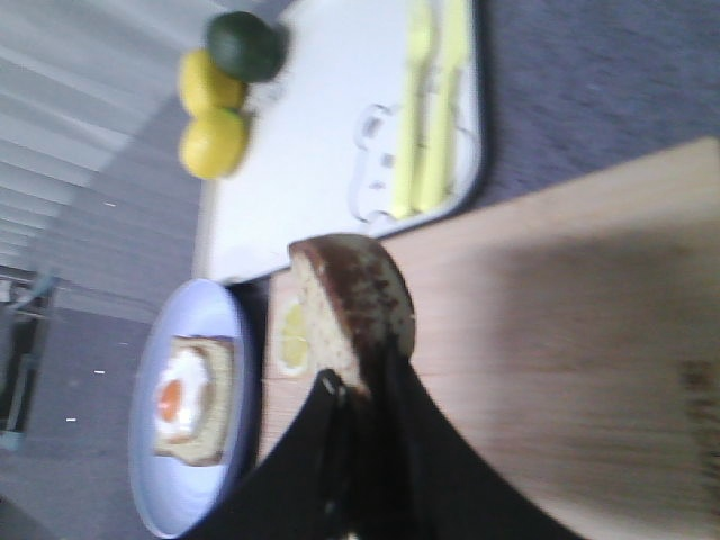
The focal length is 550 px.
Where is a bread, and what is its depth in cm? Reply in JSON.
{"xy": [356, 300], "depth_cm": 10.9}
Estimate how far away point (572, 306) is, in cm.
24.5
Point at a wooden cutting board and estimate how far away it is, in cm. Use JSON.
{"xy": [568, 298], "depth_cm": 24.7}
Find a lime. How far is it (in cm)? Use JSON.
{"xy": [245, 47], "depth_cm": 53.0}
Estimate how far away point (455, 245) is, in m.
0.309
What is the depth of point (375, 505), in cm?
9.6
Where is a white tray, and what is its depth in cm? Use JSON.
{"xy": [313, 174], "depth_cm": 47.2}
